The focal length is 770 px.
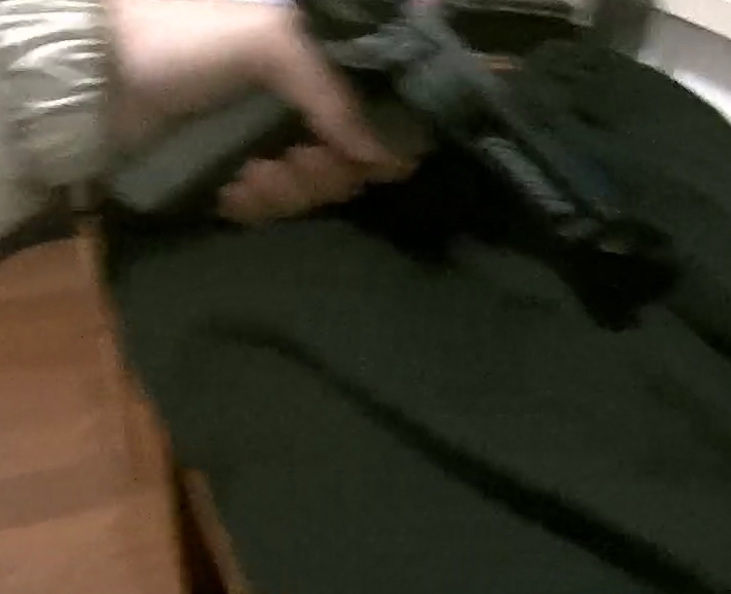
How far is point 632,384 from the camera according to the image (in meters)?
0.257

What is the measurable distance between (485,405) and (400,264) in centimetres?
8.5

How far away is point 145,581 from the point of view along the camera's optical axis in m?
1.059

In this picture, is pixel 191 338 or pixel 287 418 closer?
pixel 287 418

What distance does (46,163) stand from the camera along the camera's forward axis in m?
0.294

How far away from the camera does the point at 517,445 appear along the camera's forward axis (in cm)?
22.7

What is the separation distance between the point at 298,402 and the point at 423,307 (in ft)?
0.216

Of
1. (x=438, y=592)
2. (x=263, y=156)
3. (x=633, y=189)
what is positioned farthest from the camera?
(x=633, y=189)

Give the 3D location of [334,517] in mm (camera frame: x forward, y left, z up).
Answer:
(209, 9, -61)

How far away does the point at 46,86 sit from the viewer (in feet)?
0.911

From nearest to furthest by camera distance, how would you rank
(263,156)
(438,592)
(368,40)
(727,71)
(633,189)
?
(438,592) → (368,40) → (263,156) → (633,189) → (727,71)

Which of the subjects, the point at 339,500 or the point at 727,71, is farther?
the point at 727,71

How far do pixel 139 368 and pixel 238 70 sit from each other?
0.117 meters

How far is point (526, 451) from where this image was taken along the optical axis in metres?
0.224

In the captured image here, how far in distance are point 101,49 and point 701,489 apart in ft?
0.887

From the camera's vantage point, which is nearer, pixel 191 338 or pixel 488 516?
pixel 488 516

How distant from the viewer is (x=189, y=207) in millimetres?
319

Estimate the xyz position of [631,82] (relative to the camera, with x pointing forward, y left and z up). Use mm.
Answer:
(508, -181, 158)

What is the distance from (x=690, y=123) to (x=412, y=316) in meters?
0.295

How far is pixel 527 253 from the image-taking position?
0.314 meters

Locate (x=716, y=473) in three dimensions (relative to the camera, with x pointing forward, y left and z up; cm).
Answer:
(22.0, -11.1, -5.3)

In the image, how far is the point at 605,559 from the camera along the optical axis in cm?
19.5

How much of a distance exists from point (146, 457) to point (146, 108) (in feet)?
3.502
